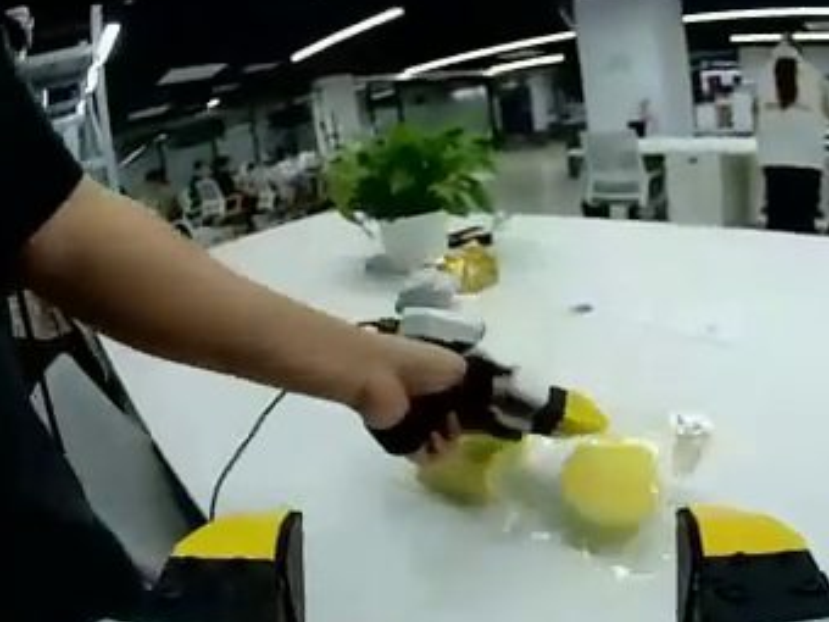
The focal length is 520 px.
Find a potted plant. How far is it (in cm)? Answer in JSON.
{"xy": [403, 176], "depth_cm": 97.6}
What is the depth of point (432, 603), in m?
0.315
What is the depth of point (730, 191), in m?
3.043
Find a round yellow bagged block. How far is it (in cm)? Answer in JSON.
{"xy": [610, 481], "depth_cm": 36.2}
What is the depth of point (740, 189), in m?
3.131
